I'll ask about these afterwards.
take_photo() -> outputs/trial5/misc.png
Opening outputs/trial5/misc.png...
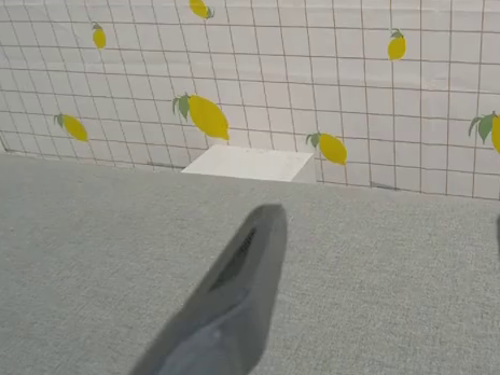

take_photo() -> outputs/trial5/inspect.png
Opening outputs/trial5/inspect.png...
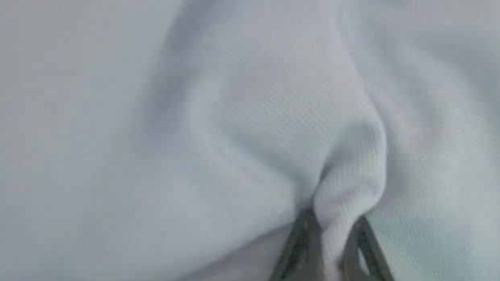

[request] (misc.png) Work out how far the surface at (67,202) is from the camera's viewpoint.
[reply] Approximately 487 mm.
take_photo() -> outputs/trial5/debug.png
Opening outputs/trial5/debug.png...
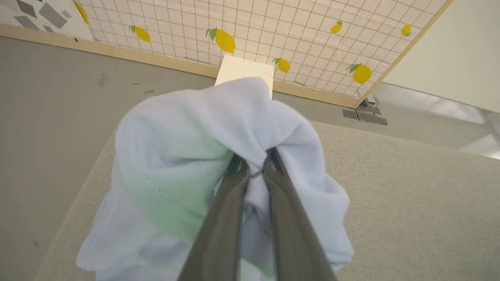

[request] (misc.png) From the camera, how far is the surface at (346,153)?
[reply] Approximately 986 mm.
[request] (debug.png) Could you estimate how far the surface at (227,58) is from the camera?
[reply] Approximately 816 mm.
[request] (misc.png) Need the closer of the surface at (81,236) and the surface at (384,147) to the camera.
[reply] The surface at (81,236).
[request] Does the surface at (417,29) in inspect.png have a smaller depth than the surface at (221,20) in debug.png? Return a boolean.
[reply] True
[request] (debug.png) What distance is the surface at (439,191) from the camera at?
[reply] Approximately 347 mm.
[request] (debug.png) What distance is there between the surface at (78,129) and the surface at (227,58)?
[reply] Approximately 637 mm.
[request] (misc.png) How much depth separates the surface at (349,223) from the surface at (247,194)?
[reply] Approximately 73 mm.
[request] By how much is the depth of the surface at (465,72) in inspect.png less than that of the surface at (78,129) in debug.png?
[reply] 598 mm.
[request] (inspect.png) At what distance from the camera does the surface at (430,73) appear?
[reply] Approximately 98 mm.
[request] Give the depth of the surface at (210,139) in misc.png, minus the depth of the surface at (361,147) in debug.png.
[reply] 740 mm.
